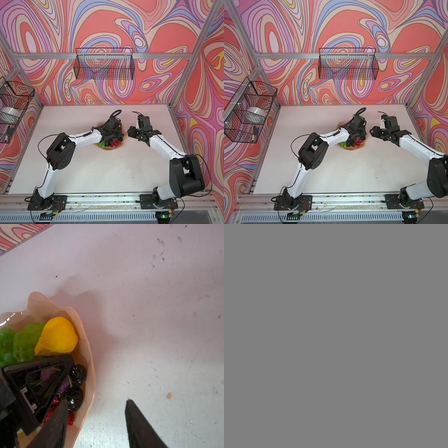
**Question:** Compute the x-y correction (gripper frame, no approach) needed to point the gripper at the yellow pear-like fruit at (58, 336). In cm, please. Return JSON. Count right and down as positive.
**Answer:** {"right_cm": -5.0, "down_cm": -1.1}

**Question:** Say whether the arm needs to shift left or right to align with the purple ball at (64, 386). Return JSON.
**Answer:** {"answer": "left"}

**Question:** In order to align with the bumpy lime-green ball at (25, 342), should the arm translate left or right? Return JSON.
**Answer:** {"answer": "left"}

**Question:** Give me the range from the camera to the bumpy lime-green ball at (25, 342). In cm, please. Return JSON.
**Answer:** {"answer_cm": 19.4}

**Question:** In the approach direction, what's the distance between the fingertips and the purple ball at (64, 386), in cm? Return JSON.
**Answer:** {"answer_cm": 6.7}

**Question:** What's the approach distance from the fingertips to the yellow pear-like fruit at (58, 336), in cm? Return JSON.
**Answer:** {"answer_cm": 8.7}

